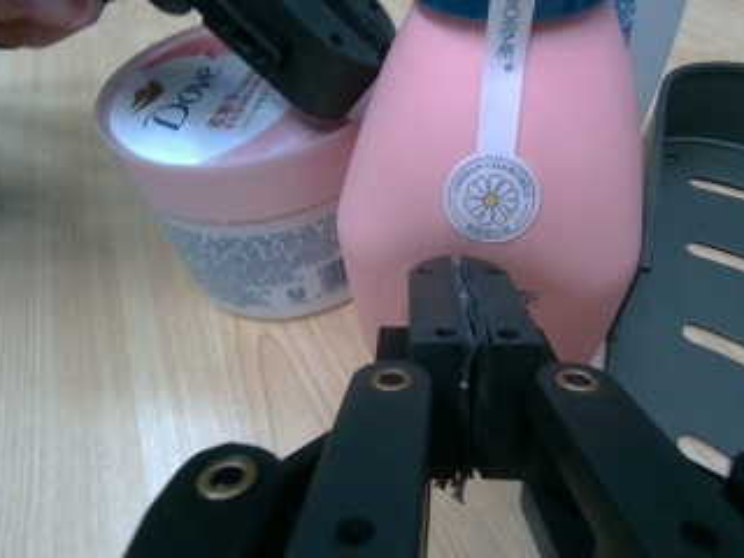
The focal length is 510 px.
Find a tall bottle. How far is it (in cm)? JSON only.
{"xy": [496, 175], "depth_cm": 9.2}
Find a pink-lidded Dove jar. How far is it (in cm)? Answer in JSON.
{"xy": [235, 168], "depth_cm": 13.2}
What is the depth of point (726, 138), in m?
0.226
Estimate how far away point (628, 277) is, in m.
0.112
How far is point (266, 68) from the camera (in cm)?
12.1
